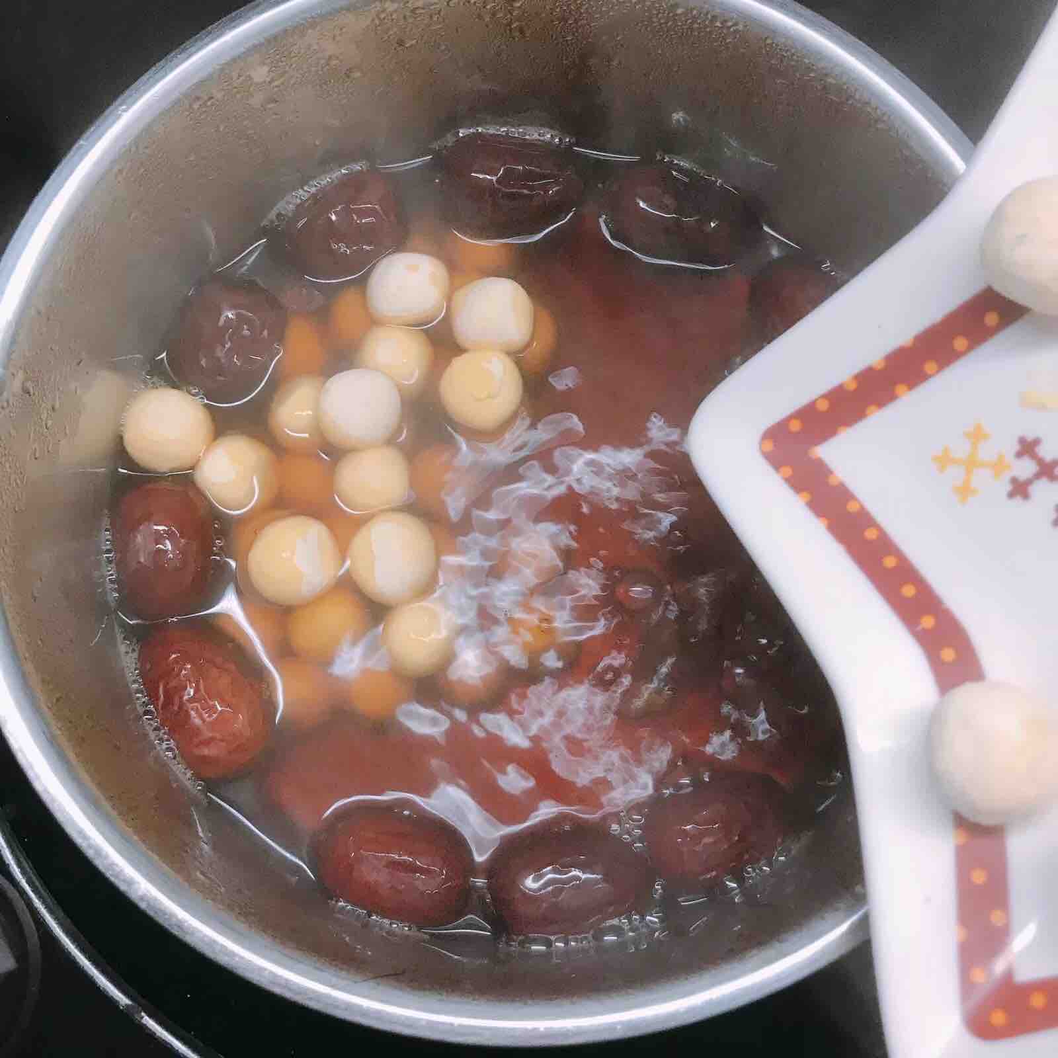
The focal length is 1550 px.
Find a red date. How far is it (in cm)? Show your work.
Pixel: (396, 865)
Opposite edges: (317, 840), (469, 888)
Span in pixels = √((469 - 317)² + (888 - 840)²) = 159 px
Actual span ≈ 3.0 cm
Distance = focal length · actual span / span in pixels = 1550 · 3.0 / 159 = 29.2 cm
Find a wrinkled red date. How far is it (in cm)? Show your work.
Pixel: (565, 881)
Opposite edges: (489, 889), (650, 870)
Span in pixels = √((650 - 489)² + (889 - 870)²) = 162 px
Actual span ≈ 3.0 cm
Distance = focal length · actual span / span in pixels = 1550 · 3.0 / 162 = 28.7 cm
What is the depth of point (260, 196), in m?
0.33
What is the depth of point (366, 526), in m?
0.31
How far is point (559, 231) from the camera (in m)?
0.34
